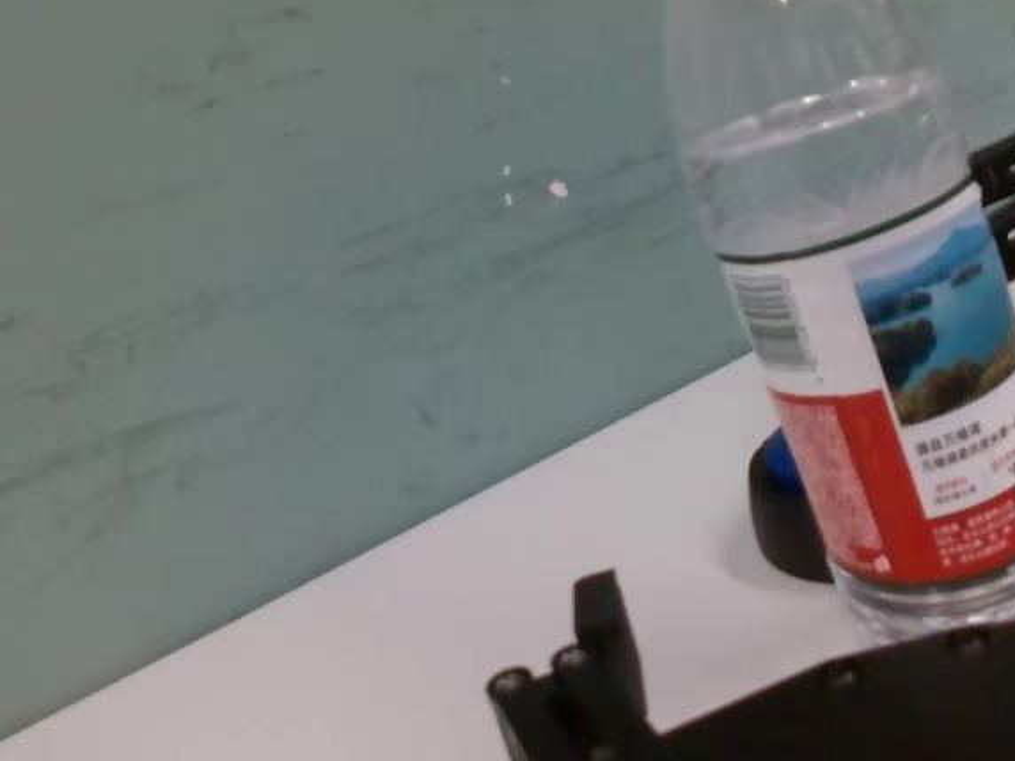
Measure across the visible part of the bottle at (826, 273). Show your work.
Physical size ~ 5.9 cm
Edges: (736, 301), (988, 226)
Size in pixels = sqrt((988 - 736)**2 + (301 - 226)**2) = 263 px
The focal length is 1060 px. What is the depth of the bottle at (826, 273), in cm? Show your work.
Distance from the camera = focal length * physical size / size in pixels = 1060 * 5.9 / 263 = 23.8 cm
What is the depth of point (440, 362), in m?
0.517
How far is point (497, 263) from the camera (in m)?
0.521
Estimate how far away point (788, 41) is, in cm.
23.3
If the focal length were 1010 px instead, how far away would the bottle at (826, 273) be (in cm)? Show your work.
Distance from the camera = focal length * physical size / size in pixels = 1010 * 5.9 / 263 = 22.7 cm
